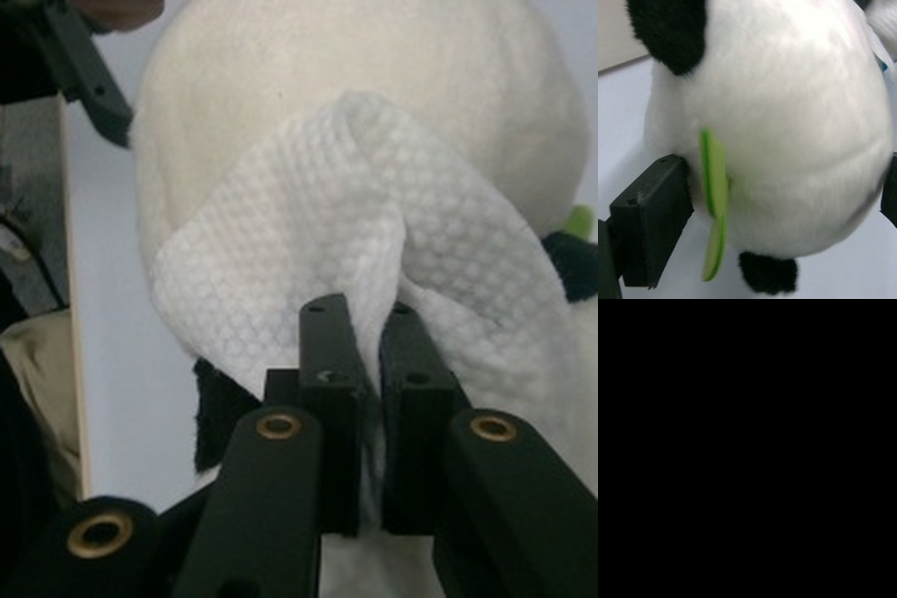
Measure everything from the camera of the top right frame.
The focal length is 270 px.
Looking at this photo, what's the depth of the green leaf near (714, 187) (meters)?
0.082

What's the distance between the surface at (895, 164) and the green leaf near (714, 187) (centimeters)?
6.1

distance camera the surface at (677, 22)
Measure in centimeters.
6.7

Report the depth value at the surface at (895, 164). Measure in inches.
3.5

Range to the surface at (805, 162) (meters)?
0.076

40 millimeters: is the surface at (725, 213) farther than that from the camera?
yes

